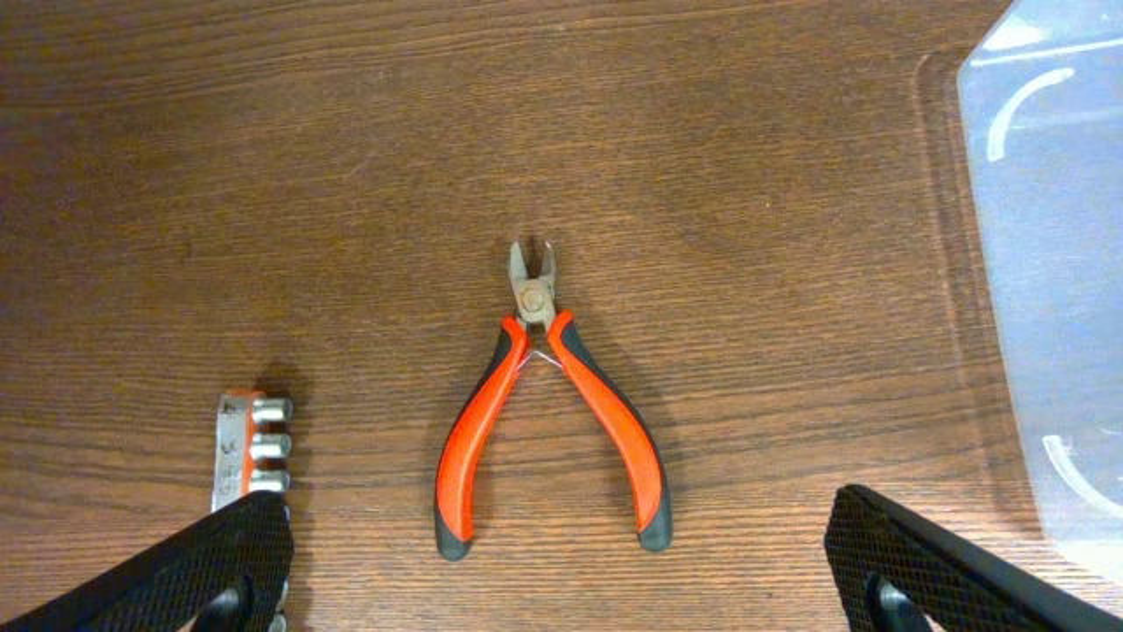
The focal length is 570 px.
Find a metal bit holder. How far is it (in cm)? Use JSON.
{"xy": [255, 441], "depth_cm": 19.7}
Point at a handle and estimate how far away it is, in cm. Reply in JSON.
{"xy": [606, 401], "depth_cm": 18.2}
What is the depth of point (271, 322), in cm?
21.6
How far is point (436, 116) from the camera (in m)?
0.219
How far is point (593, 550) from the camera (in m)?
0.189
